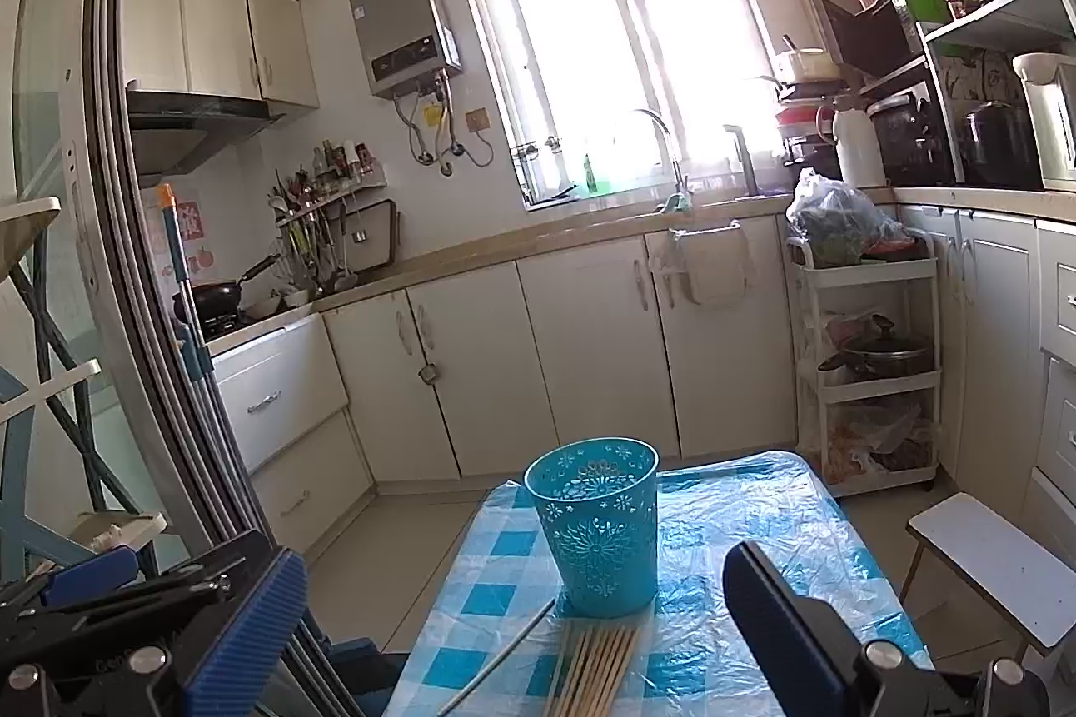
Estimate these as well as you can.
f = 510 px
[request] For my lab report, what is the width of the teal cut-out basket?
(A) 11.0 cm
(B) 23.2 cm
(C) 49.0 cm
[reply] A
[request] Work out how long the teal cut-out basket is.
(A) 10.0 cm
(B) 36.3 cm
(C) 5.2 cm
(D) 19.1 cm
[reply] D
[request] Find the distance between the teal cut-out basket and the camera.
(A) 45.0 cm
(B) 80.8 cm
[reply] A
[request] Depth reading at the chopstick seen at x=540, y=614?
(A) 52.7 cm
(B) 33.5 cm
(C) 21.3 cm
(D) 13.5 cm
[reply] A
